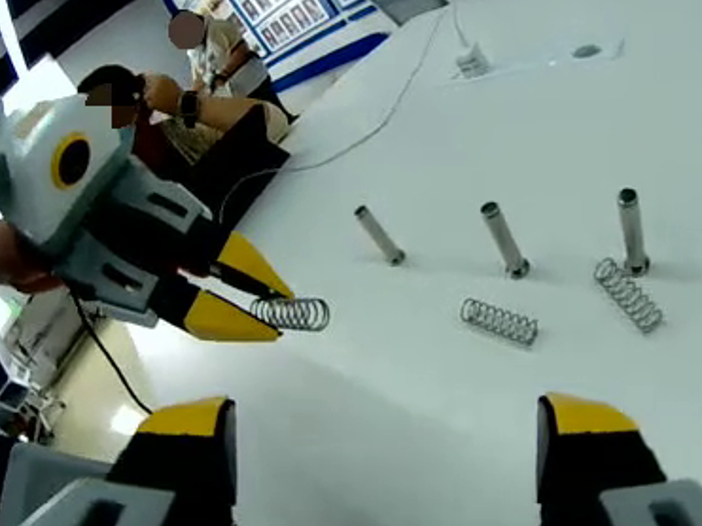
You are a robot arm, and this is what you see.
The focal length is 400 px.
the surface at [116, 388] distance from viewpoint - 236.8 cm.
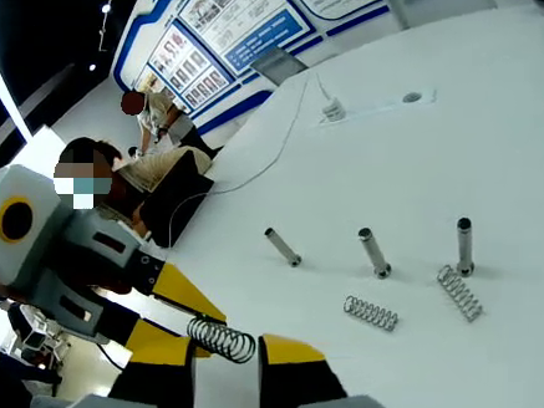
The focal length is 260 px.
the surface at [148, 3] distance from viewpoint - 218.8 cm.
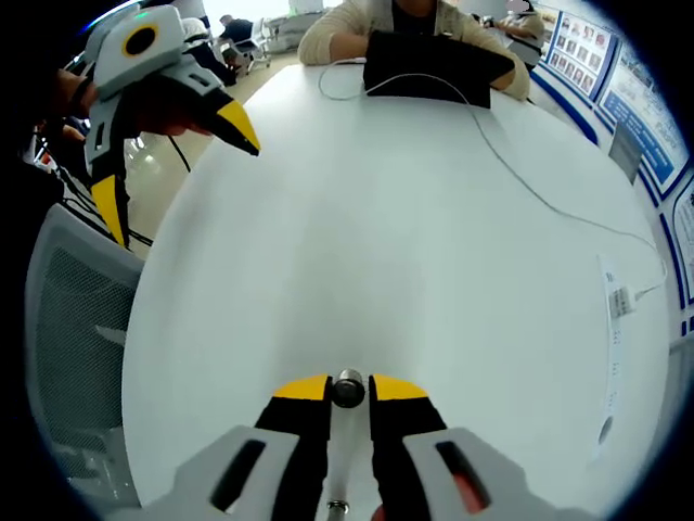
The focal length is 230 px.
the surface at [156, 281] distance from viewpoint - 17.3 cm.
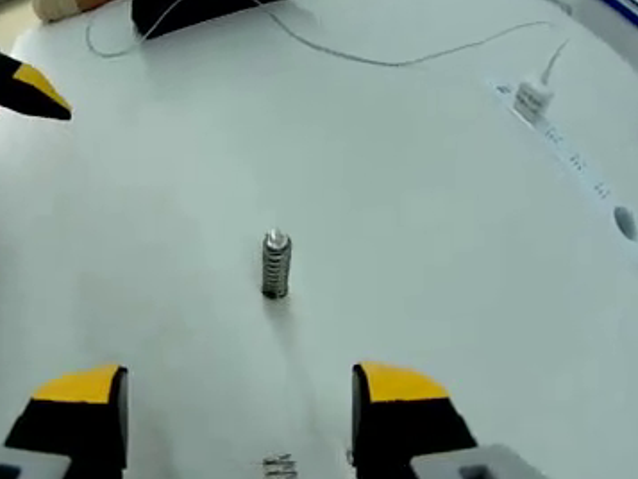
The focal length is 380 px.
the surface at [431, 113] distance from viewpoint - 34.1 cm.
